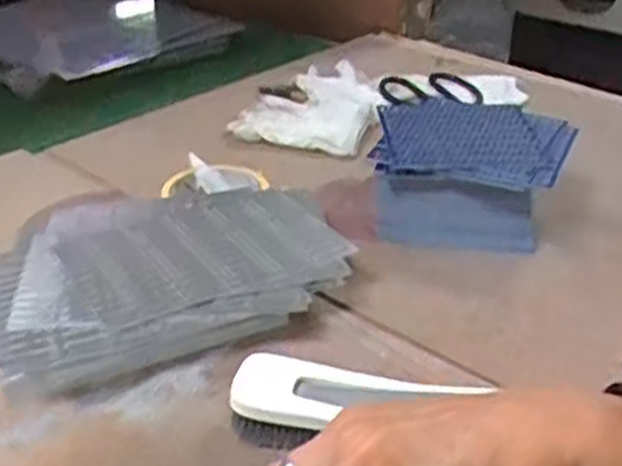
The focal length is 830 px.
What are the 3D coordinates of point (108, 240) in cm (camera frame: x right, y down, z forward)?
(-15.1, 0.6, 61.9)

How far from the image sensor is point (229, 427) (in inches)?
19.09

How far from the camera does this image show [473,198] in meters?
0.656

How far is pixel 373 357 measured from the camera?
0.559 metres

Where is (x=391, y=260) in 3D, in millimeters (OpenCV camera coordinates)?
(64, 22, 662)

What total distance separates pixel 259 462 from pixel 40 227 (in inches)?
11.49

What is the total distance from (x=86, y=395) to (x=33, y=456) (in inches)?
2.12

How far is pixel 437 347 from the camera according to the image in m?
0.566

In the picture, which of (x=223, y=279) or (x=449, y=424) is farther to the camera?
(x=223, y=279)

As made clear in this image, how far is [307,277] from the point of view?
0.574 m

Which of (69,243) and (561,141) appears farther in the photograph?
(561,141)

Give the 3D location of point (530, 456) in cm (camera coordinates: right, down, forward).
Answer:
(8.2, 8.4, 31.4)

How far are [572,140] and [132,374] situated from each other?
0.411m

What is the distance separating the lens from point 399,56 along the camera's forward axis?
3.644ft

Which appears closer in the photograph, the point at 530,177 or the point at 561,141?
the point at 530,177

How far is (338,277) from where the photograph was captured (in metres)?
0.581

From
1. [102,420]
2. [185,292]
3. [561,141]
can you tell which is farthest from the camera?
[561,141]

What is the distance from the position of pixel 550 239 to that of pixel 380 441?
41.2cm

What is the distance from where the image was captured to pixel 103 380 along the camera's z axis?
51.9 centimetres

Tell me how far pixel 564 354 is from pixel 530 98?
1.579 feet

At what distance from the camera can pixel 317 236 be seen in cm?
62.4

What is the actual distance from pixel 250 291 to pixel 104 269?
107 millimetres

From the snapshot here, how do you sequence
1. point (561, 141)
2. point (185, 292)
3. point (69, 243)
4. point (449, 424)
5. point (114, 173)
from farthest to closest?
point (114, 173) → point (561, 141) → point (69, 243) → point (185, 292) → point (449, 424)
